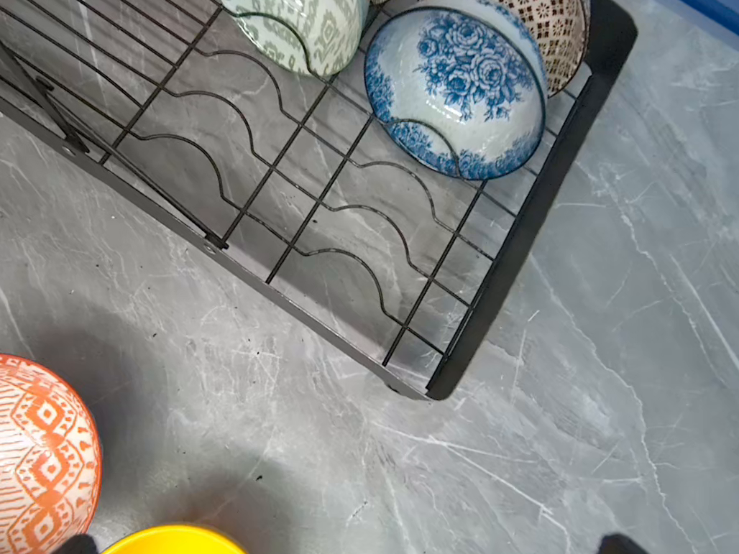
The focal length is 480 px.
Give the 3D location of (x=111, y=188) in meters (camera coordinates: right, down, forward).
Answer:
(-0.175, -0.056, 0.324)

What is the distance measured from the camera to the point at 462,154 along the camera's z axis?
0.35 meters

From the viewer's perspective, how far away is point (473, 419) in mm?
339

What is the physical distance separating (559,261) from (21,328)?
37.3 cm

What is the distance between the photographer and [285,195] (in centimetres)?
34.2

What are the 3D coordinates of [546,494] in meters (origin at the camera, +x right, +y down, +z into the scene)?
(0.122, 0.141, 0.339)

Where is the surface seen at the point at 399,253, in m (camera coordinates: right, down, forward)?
(0.020, -0.016, 0.349)

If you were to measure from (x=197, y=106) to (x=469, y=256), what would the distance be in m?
0.22

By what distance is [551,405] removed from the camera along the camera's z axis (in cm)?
35.1

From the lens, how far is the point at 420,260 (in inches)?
13.82

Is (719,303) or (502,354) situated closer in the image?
(502,354)

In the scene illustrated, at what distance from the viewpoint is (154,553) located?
0.25 metres

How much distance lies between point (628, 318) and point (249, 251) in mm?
286

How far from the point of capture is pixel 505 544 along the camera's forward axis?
32.8cm

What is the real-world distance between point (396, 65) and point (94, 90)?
8.23 inches

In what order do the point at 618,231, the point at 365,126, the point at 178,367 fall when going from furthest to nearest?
the point at 618,231 > the point at 365,126 > the point at 178,367

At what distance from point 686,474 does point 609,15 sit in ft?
1.02

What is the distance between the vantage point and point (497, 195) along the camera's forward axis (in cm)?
36.8

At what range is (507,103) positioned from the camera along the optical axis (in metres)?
0.33

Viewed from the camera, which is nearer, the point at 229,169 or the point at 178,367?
the point at 178,367

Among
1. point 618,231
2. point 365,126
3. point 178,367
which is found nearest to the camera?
point 178,367

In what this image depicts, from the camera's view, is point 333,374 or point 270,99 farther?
point 270,99

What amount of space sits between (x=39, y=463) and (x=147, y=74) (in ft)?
0.82
